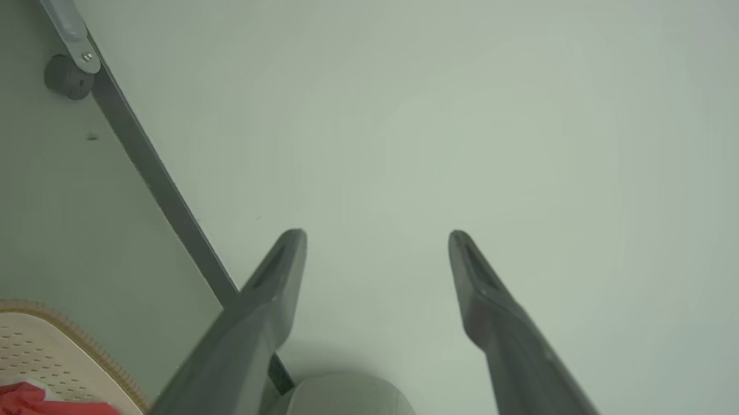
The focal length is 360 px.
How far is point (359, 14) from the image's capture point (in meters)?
0.522

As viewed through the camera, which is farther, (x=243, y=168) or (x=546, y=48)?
(x=243, y=168)

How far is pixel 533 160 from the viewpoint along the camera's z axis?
577mm

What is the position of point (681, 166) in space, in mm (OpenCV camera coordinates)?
(487, -65, 543)

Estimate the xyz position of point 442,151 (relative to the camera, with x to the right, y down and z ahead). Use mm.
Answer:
(119, -89, 588)

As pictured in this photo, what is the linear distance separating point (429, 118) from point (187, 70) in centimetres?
38.3

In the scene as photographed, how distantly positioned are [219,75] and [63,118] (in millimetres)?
255

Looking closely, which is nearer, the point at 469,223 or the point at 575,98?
the point at 575,98

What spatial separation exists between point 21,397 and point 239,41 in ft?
1.656

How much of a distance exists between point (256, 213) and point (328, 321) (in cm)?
26.9

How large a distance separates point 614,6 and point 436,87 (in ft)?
0.836

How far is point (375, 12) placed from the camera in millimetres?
520

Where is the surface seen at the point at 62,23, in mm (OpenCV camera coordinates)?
(-437, -263, 506)

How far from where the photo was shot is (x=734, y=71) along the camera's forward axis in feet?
1.582

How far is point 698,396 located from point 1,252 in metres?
1.238

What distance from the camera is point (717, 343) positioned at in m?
0.641

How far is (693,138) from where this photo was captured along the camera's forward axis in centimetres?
52.5

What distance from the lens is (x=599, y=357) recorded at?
0.701m

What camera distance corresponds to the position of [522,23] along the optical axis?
1.665 feet

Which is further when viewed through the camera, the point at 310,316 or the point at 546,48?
the point at 310,316

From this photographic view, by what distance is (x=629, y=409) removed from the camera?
73.1cm
